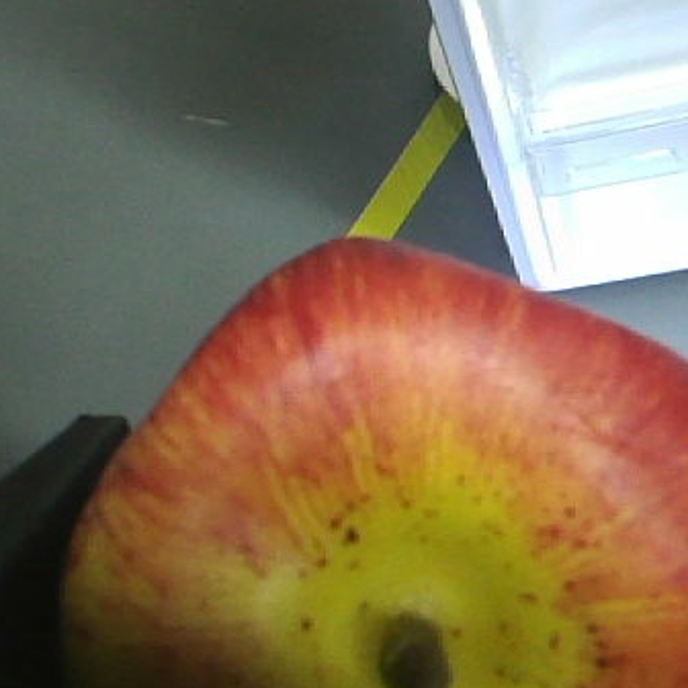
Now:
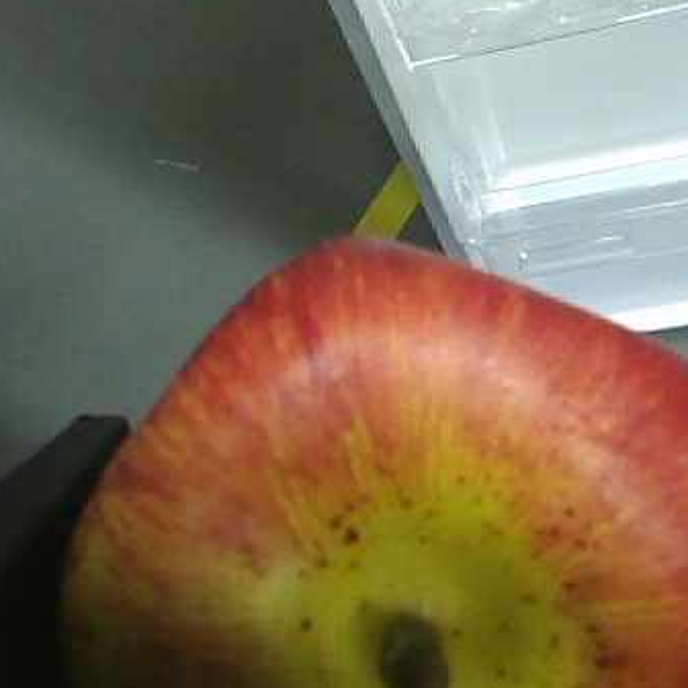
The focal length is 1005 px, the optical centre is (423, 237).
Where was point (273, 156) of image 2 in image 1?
[302, 110]
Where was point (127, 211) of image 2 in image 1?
[158, 164]
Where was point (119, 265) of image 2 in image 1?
[151, 215]
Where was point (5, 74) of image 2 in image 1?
[34, 34]
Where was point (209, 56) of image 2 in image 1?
[238, 14]
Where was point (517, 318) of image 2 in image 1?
moved
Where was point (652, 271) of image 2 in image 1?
out of view
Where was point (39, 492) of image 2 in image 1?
on the gripper
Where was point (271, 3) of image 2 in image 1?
out of view
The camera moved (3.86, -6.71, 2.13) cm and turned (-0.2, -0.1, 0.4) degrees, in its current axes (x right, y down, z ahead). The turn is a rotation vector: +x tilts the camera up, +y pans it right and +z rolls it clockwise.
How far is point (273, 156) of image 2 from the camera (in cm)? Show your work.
Match in image 1: (302, 110)
Lens distortion: small
Corrected for the turn = (302, 110) rotated by (0.2, 0.1, -0.4) degrees = (303, 107)
Shift in y = 107 − 156 = -49 px
Pixels from centre = 107 − 237 = -130 px
Depth = (focal length × move down − pixels from centre × move ahead) ÷ shift = (1005 × (-6.71) − (-130) × 2.13) ÷ (-49) = (-6743.55 − (-276.9)) ÷ (-49) = -6466.65 ÷ (-49) = 132.0 cm
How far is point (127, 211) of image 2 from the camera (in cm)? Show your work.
Match in image 1: (158, 164)
Lens distortion: small
Corrected for the turn = (158, 164) rotated by (0.2, 0.1, -0.4) degrees = (159, 162)
Shift in y = 162 − 211 = -49 px
Pixels from centre = 162 − 237 = -75 px
Depth = (focal length × move down − pixels from centre × move ahead) ÷ shift = (1005 × (-6.71) − (-75) × 2.13) ÷ (-49) = (-6743.55 − (-159.75)) ÷ (-49) = -6583.8 ÷ (-49) = 134.4 cm
